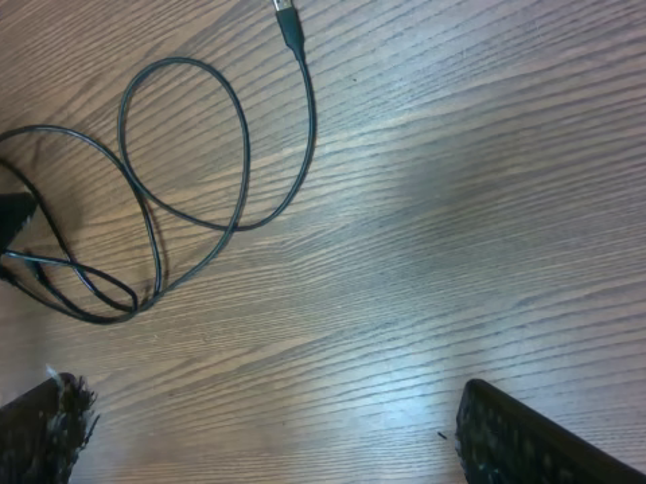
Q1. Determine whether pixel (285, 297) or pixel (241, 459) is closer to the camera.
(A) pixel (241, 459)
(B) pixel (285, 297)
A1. B

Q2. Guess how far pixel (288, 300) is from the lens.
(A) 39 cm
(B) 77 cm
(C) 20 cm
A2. A

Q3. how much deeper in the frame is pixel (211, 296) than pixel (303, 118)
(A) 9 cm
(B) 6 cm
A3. B

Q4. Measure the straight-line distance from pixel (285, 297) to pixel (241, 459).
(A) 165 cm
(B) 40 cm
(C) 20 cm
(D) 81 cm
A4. C

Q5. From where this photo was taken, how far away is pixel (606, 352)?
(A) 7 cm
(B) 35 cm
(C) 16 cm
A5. B

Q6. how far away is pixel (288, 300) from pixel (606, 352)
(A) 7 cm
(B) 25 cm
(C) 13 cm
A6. B

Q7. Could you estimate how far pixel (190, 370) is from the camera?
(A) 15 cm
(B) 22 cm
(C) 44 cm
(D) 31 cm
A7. C

